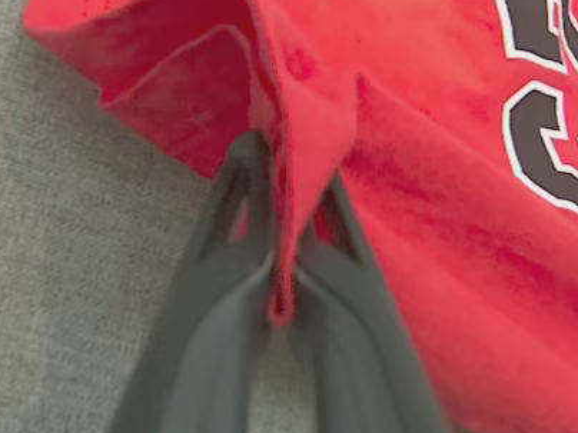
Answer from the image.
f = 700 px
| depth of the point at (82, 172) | 5.5 inches |
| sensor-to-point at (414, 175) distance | 5.5 inches |
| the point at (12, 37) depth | 5.6 inches |
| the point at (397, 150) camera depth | 5.4 inches |
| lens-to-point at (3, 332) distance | 4.9 inches |
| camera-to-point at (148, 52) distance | 5.1 inches |
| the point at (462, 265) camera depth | 5.8 inches |
